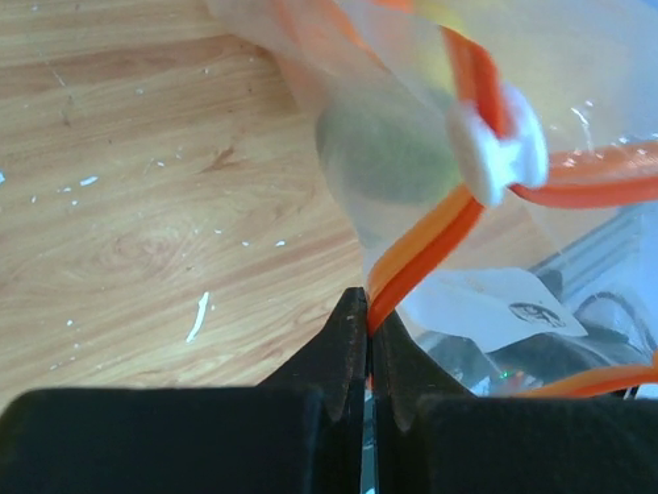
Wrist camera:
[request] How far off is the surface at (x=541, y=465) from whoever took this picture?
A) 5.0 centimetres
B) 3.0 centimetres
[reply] B
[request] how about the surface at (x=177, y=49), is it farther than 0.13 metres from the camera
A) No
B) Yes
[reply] B
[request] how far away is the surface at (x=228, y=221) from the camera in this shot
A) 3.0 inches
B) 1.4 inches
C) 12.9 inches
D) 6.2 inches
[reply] C
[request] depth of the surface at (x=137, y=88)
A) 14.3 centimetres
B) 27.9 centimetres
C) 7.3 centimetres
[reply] B
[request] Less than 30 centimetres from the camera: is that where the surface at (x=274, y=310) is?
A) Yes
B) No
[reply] B
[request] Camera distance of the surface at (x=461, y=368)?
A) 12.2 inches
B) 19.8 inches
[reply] B
